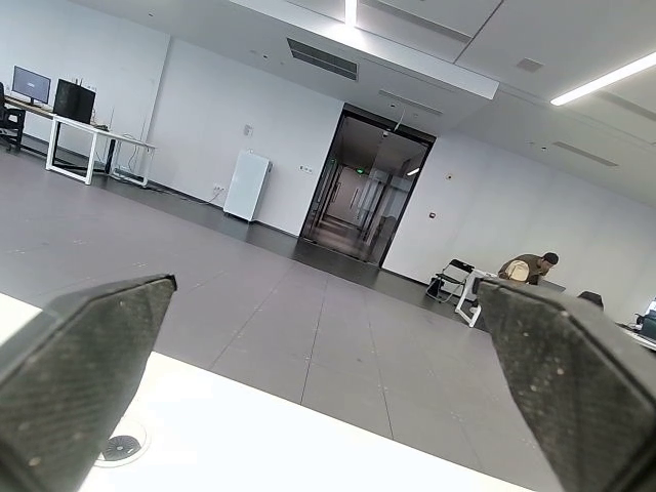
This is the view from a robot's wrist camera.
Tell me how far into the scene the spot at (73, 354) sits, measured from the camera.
Roughly 55 millimeters
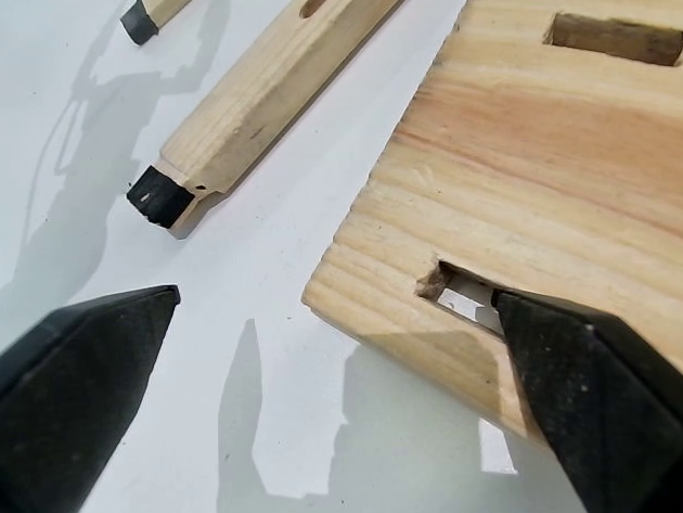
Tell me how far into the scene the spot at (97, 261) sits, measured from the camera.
Roughly 178 millimeters
